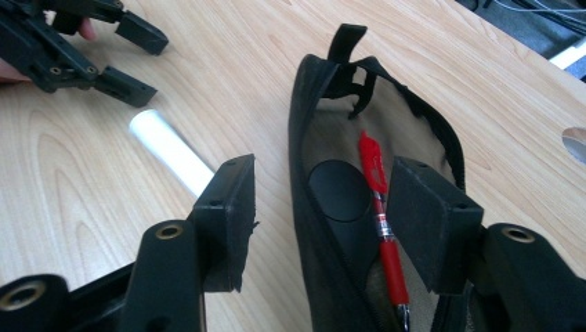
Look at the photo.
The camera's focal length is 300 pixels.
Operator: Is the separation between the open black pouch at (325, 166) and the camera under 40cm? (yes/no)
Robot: yes
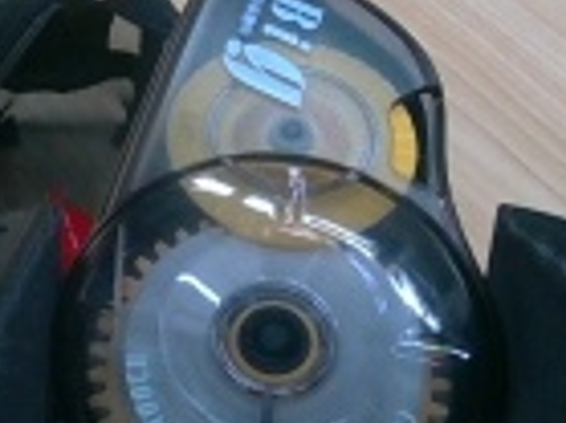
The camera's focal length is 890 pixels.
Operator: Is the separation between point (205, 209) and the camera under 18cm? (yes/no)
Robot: yes
